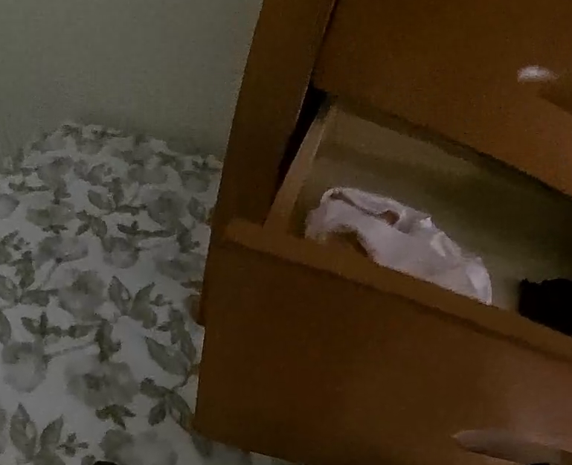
Q: What depth would a depth sensor at the camera report for point 543,36, in centimetres? Tell me briefly.
A: The depth at point 543,36 is 26.8 centimeters.
Q: Could you check if point 86,164 is closer to the camera than 43 centimeters? Return a boolean.
A: false
Q: Work out whether point 324,50 or point 12,145 is the more distant one. Use a full sentence.
A: Given point 324,50 and point 12,145, the farther one from the lens is point 12,145.
Q: Out of point 170,193 and point 352,249, which is closer in? Use a full sentence.
A: Between point 170,193 and point 352,249, the one more in the foreground is point 352,249.
Q: Point 151,300 closer than 20 centimeters to the lens? Return a boolean.
A: false
